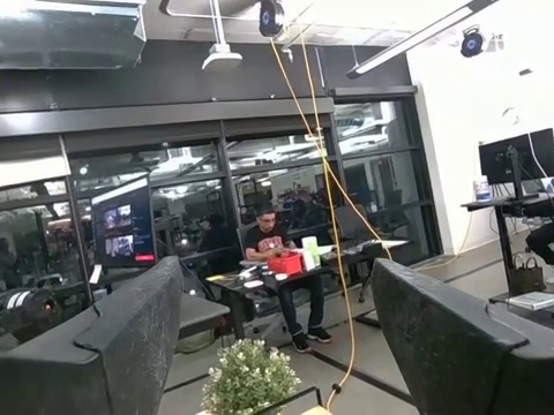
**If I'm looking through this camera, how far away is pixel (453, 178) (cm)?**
513.1 centimetres from the camera.

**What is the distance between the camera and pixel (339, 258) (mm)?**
2952 millimetres.

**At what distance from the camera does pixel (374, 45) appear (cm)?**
About 483.2 centimetres.

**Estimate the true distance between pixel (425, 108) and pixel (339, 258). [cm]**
approx 316.9 centimetres

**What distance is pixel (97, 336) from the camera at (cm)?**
Close to 6.1 centimetres.

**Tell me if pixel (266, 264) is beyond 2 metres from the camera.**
Yes

